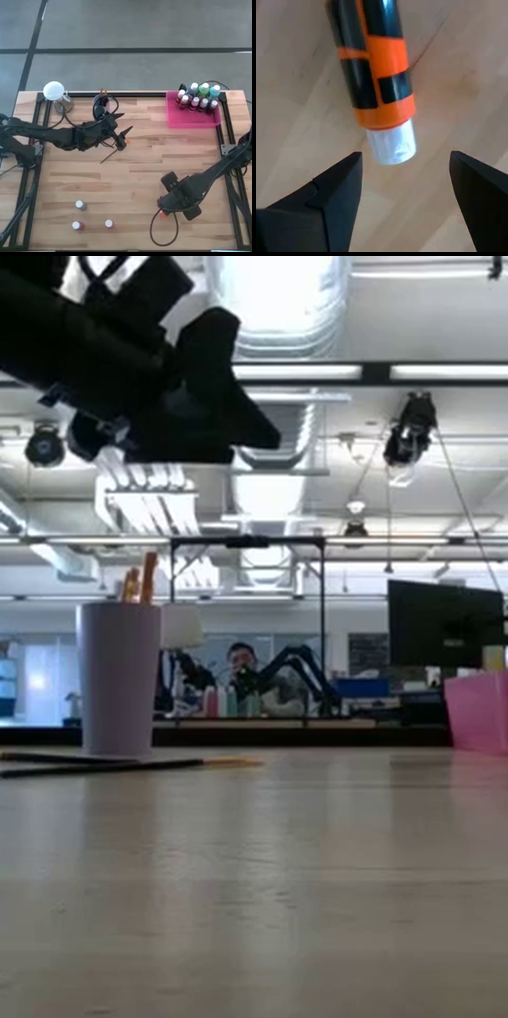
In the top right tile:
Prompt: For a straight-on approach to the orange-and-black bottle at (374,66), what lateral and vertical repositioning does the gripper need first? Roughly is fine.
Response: Left 18 millimetres and up 43 millimetres

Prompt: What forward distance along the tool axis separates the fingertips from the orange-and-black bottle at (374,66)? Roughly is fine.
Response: About 11 millimetres

